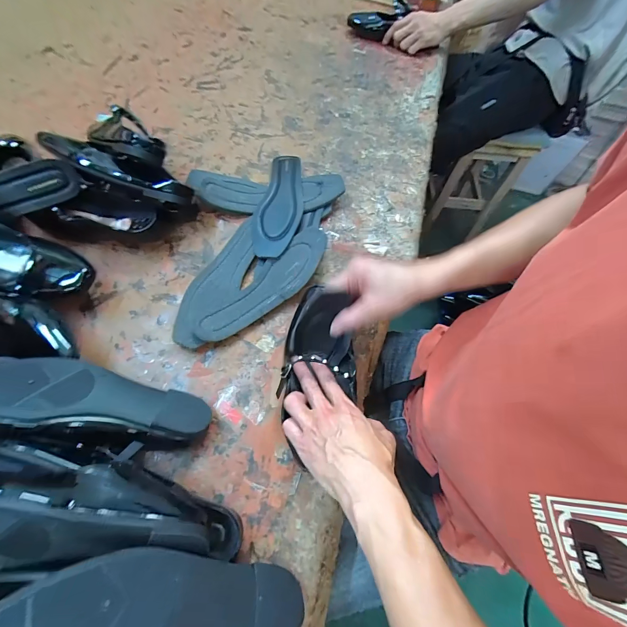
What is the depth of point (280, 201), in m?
0.520
